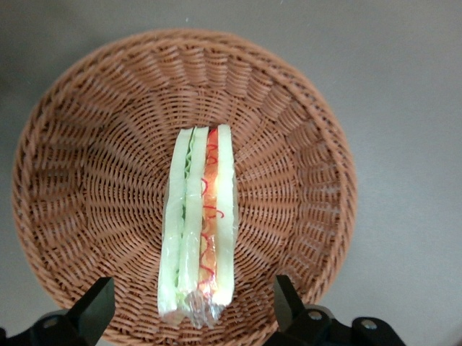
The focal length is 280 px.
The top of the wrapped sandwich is 5 in above the table.
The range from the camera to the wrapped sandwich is 7 in.
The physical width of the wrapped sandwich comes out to 2 in.
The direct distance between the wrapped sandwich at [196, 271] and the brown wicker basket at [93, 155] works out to 7 in.
